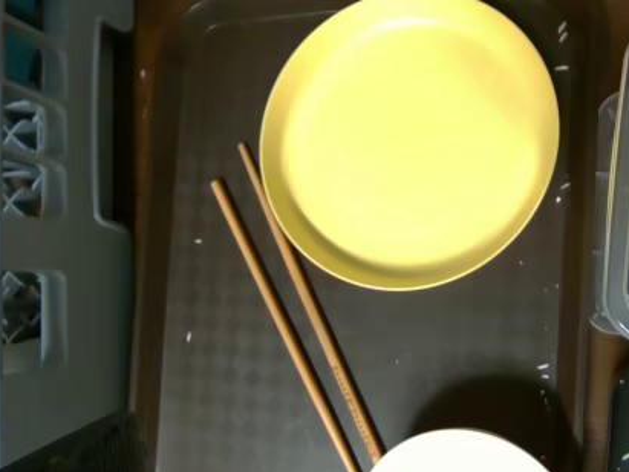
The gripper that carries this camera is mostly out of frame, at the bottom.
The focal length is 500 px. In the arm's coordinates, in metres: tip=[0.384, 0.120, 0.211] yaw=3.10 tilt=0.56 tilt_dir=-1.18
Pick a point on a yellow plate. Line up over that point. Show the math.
Yellow plate: pixel (410, 138)
Spot straight below the gripper: (475, 356)
Offset right in the image ≈ -0.040 m
Offset up in the image ≈ 0.136 m
Image right, in the arm's axes = (cos(yaw), sin(yaw)) = (cos(3.10), sin(3.10)) = (-0.999, 0.042)
Image up, in the arm's axes = (-sin(yaw), cos(yaw)) = (-0.042, -0.999)
Move = offset right × image right + offset up × image up = -0.040 × (-0.999, 0.042) + 0.136 × (-0.042, -0.999) = (0.034, -0.138) m
New position = tip + move = (0.384, 0.120) + (0.034, -0.138) = (0.418, -0.018) m
Length of the move = √(0.034² + (-0.138)²) = 0.142 m
Already lined up (within 0.02 m)? 0.142 ≥ 0.02, so no
